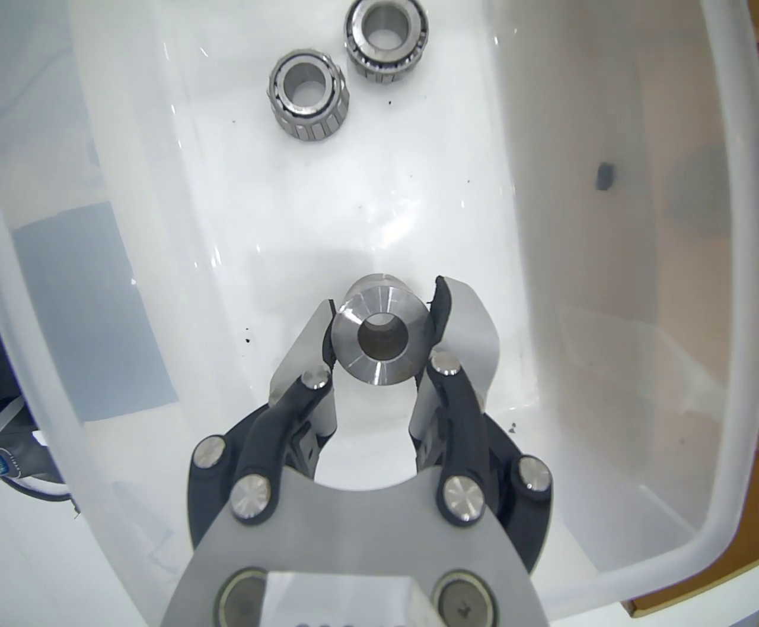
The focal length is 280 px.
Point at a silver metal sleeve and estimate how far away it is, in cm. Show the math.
Position in the image: (380, 347)
Opposite edges: (359, 379), (406, 285)
Apparent size = sqrt((406 - 359)^2 + (379 - 285)^2) = 105 px
Real size: about 4.0 cm
Depth = focal length * real size / apparent size = 280 * 4.0 / 105 = 10.7 cm
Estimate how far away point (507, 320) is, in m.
0.159
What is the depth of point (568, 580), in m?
0.184
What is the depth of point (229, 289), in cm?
15.6
